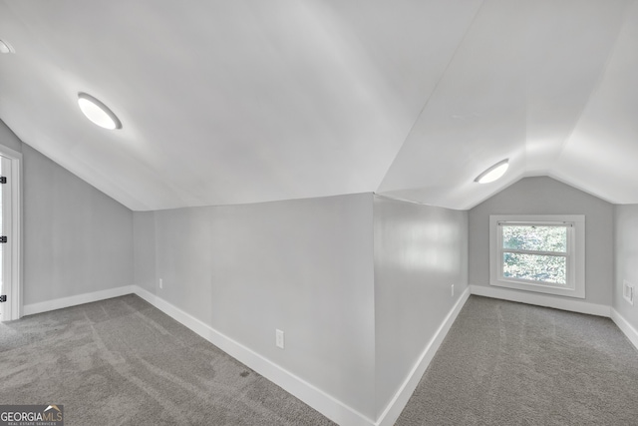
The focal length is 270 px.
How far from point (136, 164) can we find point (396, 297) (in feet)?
7.42

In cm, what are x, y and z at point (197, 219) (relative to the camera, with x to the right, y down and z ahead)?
(-117, 7, 260)

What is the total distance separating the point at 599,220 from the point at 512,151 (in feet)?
7.41

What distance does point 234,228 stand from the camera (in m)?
2.18

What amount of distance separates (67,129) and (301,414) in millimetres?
2762

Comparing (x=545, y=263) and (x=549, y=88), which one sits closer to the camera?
(x=549, y=88)

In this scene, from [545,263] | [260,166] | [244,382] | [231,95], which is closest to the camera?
[231,95]

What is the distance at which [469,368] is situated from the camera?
204 centimetres

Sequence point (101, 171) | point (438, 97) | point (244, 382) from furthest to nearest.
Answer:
point (101, 171) → point (244, 382) → point (438, 97)

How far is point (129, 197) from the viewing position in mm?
3318

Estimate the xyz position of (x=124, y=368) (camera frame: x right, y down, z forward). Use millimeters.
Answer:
(-1486, 1186, 2049)

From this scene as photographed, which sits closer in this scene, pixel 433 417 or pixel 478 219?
pixel 433 417

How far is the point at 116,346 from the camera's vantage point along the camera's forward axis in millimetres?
2383

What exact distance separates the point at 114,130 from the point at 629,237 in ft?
14.7

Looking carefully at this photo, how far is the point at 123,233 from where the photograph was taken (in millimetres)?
3914

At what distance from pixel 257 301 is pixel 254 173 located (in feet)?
3.17

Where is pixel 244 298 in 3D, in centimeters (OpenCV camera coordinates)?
(-58, 67, 209)

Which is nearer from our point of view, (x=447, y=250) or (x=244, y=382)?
(x=244, y=382)

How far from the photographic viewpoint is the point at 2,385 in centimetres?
186

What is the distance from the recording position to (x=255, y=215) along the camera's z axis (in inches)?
78.5

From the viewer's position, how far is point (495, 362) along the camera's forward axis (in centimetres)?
212

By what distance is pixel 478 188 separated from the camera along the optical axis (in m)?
2.69

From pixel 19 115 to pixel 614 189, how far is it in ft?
17.6
